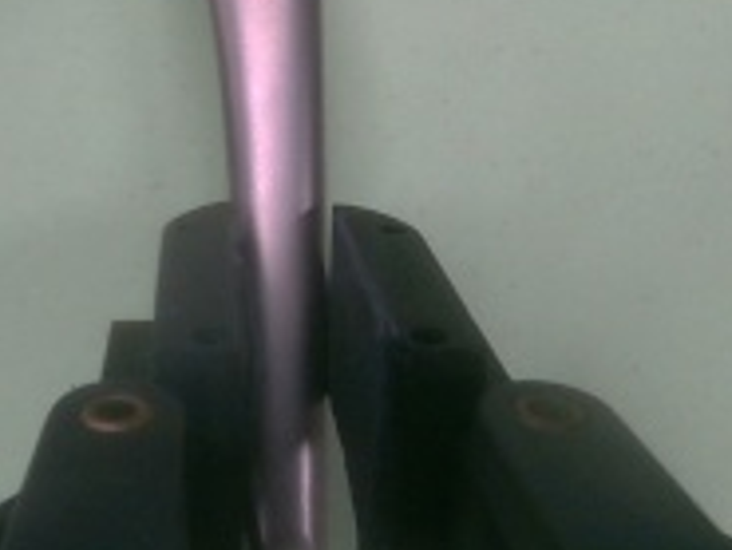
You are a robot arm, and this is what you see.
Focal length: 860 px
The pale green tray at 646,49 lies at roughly 0.147m from the camera.
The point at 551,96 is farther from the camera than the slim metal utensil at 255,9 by 0.045m.
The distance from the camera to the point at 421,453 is 0.078m.
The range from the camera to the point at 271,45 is 0.098m.
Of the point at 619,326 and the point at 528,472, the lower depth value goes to the point at 528,472.
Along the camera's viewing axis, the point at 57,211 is 0.120m out.
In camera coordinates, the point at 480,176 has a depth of 0.137m.
